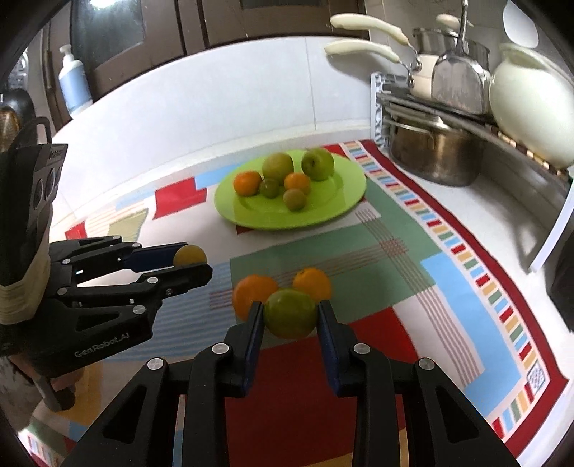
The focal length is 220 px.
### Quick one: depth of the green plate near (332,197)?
The depth is 285 mm.

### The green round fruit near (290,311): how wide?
28 mm or so.

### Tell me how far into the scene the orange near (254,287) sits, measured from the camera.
Looks like 165 mm.

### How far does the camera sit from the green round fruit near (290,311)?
Roughly 106 mm.

